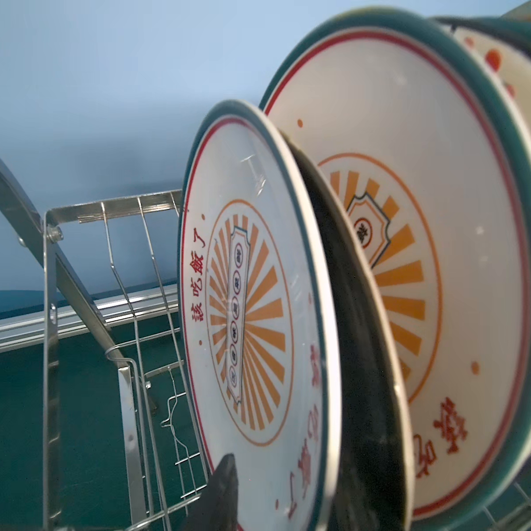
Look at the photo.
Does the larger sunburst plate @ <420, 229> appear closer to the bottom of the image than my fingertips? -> No.
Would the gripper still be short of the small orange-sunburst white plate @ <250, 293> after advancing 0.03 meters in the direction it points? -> yes
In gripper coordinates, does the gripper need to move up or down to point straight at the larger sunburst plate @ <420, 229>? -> In the gripper frame, the vertical direction toward the larger sunburst plate @ <420, 229> is up.
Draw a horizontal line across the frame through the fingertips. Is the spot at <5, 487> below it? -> Yes.
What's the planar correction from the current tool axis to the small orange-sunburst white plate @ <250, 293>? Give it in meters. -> Go 0.017 meters to the left and 0.024 meters up.
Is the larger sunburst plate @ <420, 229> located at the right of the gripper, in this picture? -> yes
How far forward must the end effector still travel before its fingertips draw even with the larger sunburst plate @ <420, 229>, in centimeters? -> 3.3 centimeters ahead.
